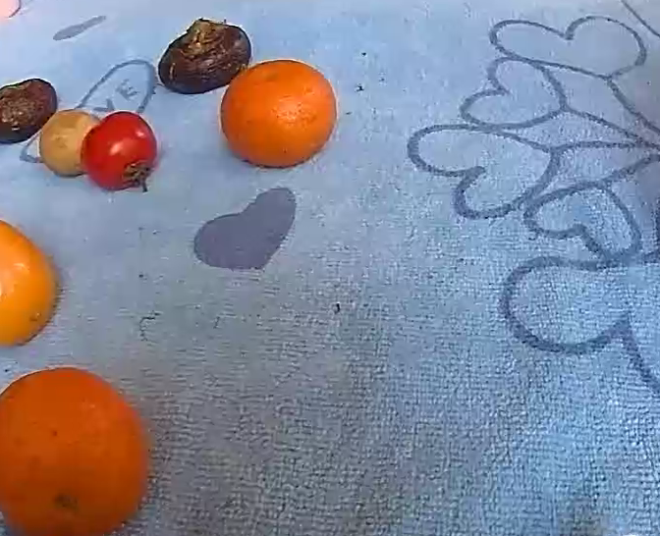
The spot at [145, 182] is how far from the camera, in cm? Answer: Roughly 21 cm.
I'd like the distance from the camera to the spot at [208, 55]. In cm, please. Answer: Roughly 25 cm.
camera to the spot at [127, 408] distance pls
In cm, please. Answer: Roughly 12 cm.
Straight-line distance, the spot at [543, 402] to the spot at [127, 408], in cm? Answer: Roughly 9 cm.
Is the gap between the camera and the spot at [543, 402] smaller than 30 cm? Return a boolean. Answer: True
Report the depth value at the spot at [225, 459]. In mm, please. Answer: Roughly 132 mm.
